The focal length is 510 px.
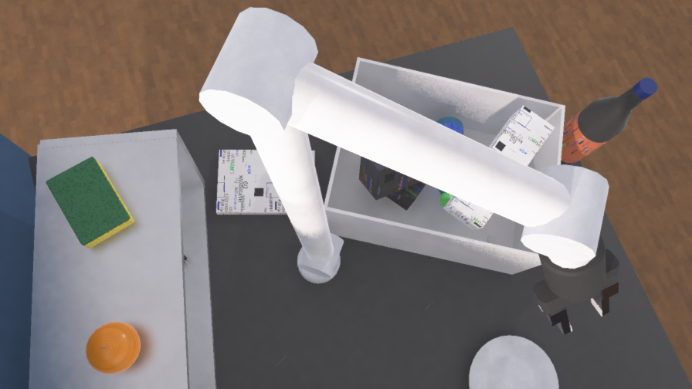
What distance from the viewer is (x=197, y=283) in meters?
0.954

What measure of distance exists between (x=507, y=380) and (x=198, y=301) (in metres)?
0.600

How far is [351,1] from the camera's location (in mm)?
2230

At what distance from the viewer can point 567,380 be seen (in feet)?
3.217

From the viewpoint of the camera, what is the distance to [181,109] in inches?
79.17

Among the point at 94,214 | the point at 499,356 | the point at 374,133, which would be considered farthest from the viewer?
the point at 499,356

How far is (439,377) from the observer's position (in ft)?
3.151

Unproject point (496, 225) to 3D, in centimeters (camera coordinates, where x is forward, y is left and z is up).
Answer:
(105.5, -31.2, -6.5)

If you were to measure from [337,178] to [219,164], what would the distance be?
239 millimetres

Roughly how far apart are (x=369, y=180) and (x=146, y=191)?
385 millimetres

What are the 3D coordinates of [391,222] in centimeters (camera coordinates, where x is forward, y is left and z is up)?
(86.1, -7.6, -4.8)

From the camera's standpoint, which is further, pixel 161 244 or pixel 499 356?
pixel 499 356

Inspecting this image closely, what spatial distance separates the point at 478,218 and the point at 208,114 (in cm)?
58.9

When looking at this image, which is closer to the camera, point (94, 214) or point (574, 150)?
point (94, 214)

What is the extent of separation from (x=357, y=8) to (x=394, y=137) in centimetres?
200.1

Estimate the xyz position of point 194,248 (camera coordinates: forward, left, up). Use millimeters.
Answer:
(972, 289, -104)

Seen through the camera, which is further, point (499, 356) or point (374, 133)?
point (499, 356)

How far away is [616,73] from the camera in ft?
7.395

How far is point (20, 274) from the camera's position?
82.8cm

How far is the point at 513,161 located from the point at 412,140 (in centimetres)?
9.9

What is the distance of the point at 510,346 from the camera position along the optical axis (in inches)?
38.50

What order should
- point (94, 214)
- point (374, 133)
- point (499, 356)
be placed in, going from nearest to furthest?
point (374, 133) → point (94, 214) → point (499, 356)

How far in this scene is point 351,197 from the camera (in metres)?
1.042
